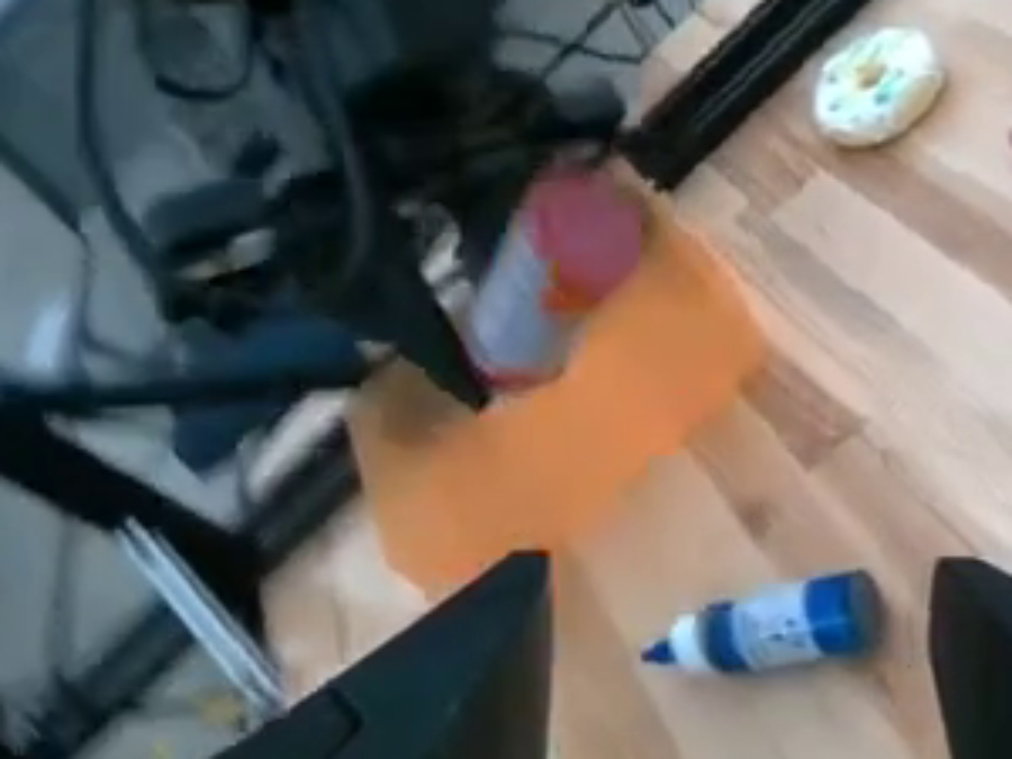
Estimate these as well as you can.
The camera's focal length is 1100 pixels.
### Facing the same way as the lens, would the white doughnut be off to your right or left?
Right

### Suppose a camera move to centre the white doughnut is too large. Which side of centre will the white doughnut end up on, right or left?
Left

### To centre the blue bottle seen at (811, 622), which direction would be counterproductive to pan, left or right?
Left

### Suppose the image is mirrored top-to-bottom; is the white doughnut then positioned lower in it than the blue bottle seen at (811, 622)?
Yes

### In an unaltered print of this photo, which half, right or left, should you tell a friend to check for the blue bottle seen at (811, 622)?
Right

